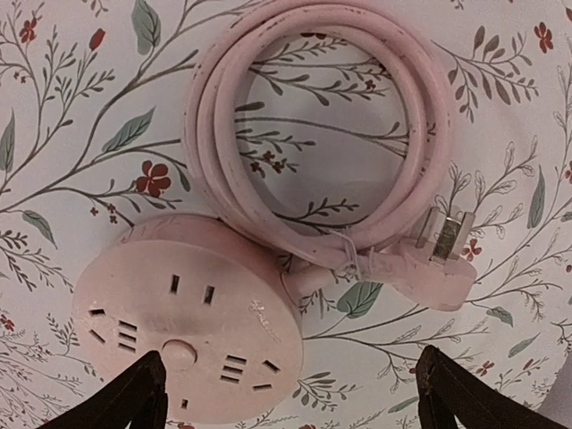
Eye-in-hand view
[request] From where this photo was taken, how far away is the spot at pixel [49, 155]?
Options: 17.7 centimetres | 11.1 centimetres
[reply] 11.1 centimetres
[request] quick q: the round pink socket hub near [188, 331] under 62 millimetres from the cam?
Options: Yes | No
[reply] No
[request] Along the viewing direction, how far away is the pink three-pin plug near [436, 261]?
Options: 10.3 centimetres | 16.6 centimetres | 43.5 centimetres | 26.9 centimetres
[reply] 10.3 centimetres
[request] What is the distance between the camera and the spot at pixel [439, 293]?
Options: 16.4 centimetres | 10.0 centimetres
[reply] 10.0 centimetres
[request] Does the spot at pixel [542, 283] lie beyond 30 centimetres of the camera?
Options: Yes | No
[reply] No
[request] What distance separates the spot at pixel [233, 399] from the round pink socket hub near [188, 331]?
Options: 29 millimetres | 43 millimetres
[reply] 43 millimetres
